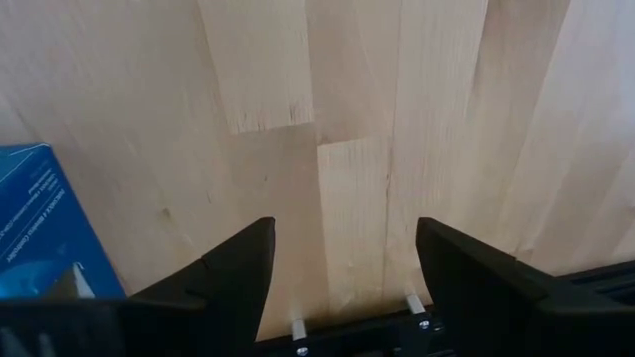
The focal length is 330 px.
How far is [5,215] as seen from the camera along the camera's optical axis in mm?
130

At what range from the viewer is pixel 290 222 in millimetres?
218

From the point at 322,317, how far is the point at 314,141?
0.173 m

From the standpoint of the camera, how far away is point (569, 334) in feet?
0.165

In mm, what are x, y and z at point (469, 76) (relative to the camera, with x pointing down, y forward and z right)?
(-58, 184, 87)

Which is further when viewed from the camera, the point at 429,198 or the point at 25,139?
the point at 429,198

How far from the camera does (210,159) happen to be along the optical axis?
18.3 centimetres

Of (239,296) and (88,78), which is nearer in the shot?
(239,296)

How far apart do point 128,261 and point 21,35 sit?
0.137 metres

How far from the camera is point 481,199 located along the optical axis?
0.787ft

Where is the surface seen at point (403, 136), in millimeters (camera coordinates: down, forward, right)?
(-26, 198, 52)

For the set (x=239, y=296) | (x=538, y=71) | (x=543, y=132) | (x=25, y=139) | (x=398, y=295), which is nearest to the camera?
(x=239, y=296)

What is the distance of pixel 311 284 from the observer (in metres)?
0.257

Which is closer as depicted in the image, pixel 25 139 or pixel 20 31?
pixel 20 31

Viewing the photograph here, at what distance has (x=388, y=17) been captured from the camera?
0.158 m

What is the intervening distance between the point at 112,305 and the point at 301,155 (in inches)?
6.33

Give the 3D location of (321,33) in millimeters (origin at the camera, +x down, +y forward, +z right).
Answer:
(-70, 157, 2)

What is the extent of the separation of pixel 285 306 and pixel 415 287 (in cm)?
11.5

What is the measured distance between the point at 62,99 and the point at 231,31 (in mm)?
86

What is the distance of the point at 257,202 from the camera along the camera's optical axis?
0.672ft

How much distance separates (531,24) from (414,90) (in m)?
0.070

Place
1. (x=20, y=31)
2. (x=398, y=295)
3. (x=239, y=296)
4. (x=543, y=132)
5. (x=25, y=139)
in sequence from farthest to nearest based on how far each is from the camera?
(x=398, y=295), (x=543, y=132), (x=25, y=139), (x=20, y=31), (x=239, y=296)

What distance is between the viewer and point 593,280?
0.321m
